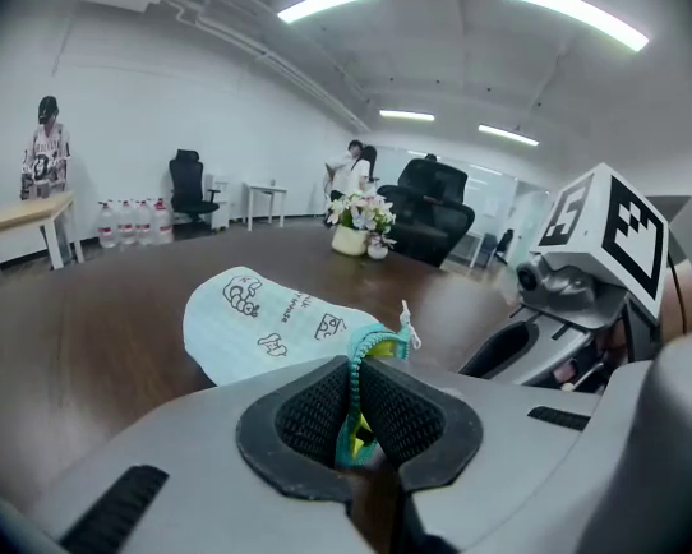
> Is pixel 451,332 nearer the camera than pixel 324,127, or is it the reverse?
Pixel 451,332, I think.
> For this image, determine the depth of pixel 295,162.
Looks like 3.72 metres.
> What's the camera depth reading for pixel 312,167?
About 4.18 metres.
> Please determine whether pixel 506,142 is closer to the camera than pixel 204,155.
Nope.
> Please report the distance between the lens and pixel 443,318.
Somewhere near 0.35 metres.
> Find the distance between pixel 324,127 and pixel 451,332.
Roughly 5.20 metres in a straight line.
